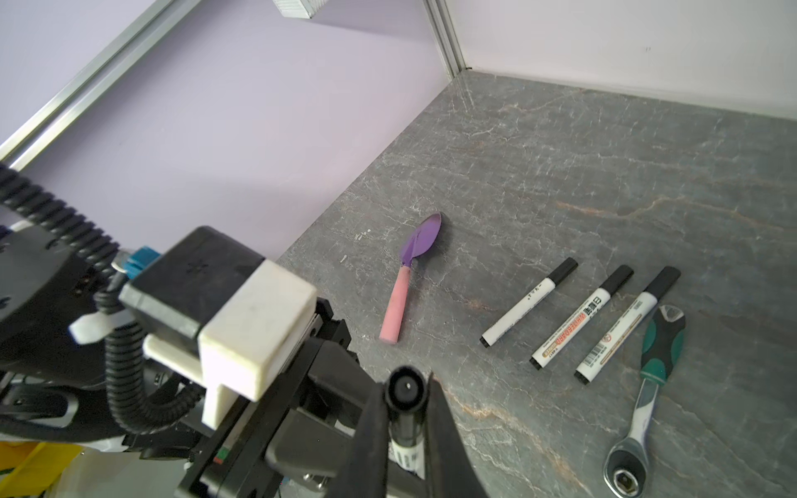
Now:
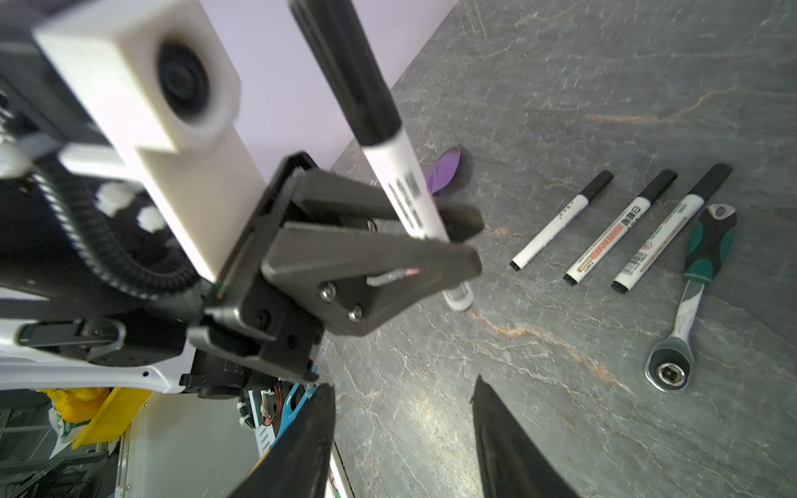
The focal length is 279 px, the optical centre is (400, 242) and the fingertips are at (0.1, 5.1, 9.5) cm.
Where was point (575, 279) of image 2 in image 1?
[540, 364]
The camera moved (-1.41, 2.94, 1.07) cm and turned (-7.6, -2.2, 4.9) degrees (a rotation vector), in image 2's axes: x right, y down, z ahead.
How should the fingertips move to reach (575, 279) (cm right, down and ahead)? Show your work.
In image 1: (540, 364)
Lens distortion: small, but non-square pixels can throw off triangulation
Depth by eye ≈ 27.5 cm
Right of the camera ≈ 17.3 cm
Down from the camera ≈ 3.5 cm
Offset = (right, down, depth) - fingertips = (17.3, 3.5, 27.5) - (0.1, 5.1, 9.5) = (17.2, -1.6, 18.0) cm
Between the fingers? no
